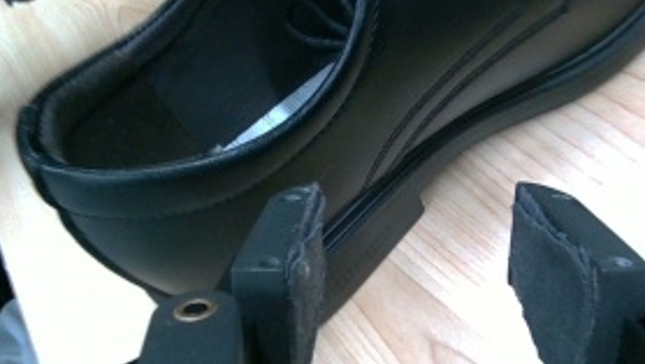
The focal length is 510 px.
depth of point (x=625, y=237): 15cm
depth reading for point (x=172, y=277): 13cm
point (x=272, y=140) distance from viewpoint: 12cm
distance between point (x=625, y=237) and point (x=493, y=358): 6cm
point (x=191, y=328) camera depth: 7cm
